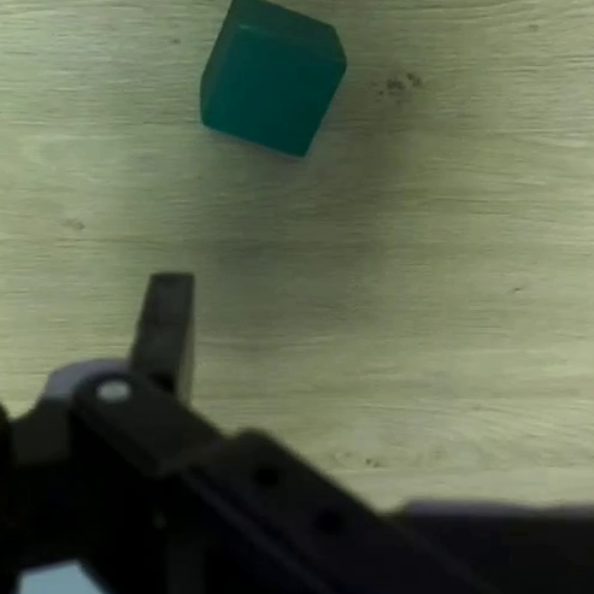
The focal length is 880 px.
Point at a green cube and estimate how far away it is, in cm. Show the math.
Pixel: (274, 72)
Endpoints: (248, 140), (297, 12)
Size in the image = sqrt((297 - 248)^2 + (140 - 12)^2) = 137 px
Actual size ≈ 6.2 cm
Distance from the camera = focal length * actual size / size in the image = 880 * 6.2 / 137 = 39.8 cm
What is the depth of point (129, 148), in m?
0.447
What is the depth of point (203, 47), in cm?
42.1
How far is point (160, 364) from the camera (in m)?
0.127
